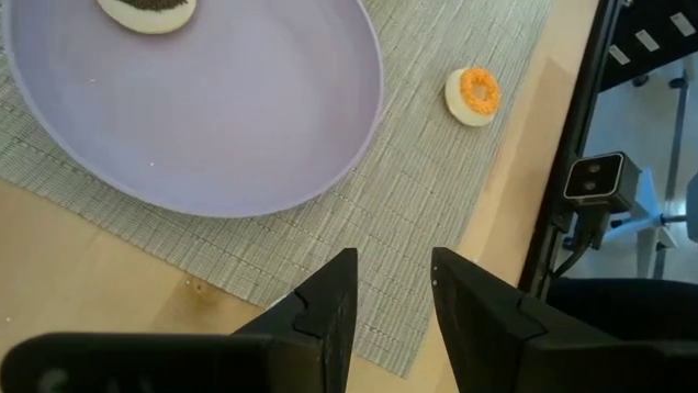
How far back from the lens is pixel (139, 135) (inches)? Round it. ~8 in
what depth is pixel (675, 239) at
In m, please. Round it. ~1.44 m
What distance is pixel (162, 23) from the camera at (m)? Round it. ~0.20 m
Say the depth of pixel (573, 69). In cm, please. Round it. ~36 cm
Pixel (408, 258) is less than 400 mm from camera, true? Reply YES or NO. YES
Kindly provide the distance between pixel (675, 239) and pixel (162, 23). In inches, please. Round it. ~76 in
